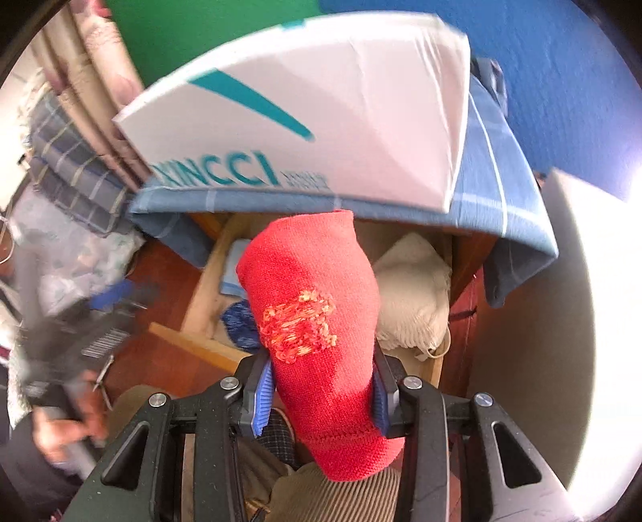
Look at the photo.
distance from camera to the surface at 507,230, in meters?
The camera is 0.144 meters from the surface at 507,230.
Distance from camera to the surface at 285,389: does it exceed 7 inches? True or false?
False.
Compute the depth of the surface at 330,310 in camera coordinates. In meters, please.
Maybe 0.089 meters.
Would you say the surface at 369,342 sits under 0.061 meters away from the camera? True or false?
False.
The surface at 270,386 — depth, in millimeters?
Roughly 88 millimeters from the viewpoint.
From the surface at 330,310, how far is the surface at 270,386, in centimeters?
Estimated: 3.8 centimeters.
